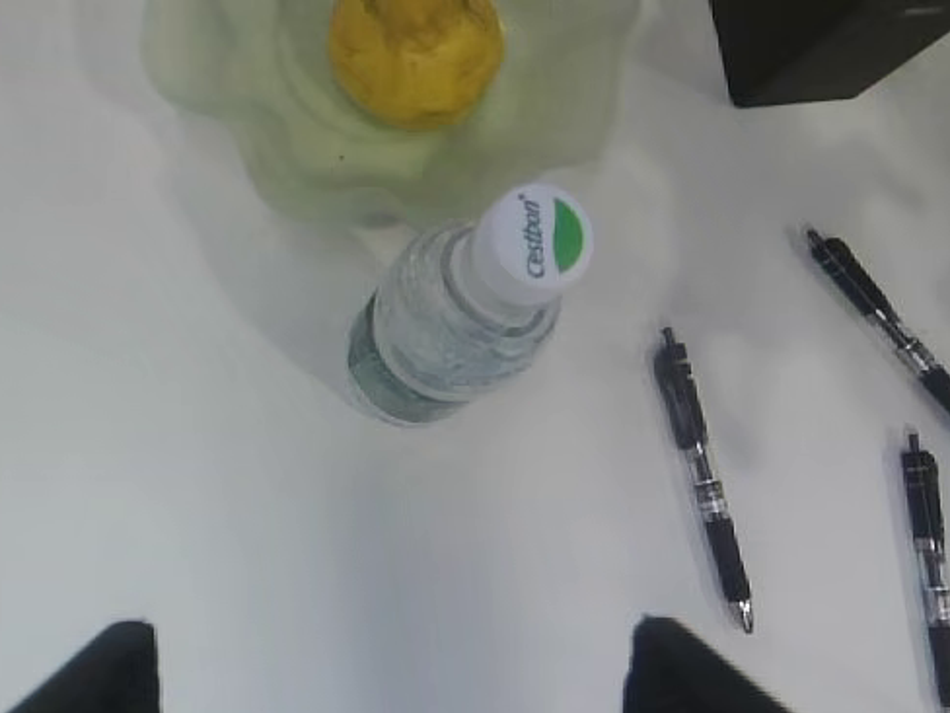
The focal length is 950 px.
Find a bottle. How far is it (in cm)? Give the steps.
Pixel: (460, 316)
Opposite edges: (429, 232), (515, 375)
Apparent size = sqrt((515 - 429)^2 + (375 - 232)^2) = 167 px
Physical size: about 5.7 cm
Distance = focal length * physical size / apparent size = 950 * 5.7 / 167 = 32.4 cm
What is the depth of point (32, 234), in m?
0.41
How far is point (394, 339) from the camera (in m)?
0.34
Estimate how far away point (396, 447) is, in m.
0.43
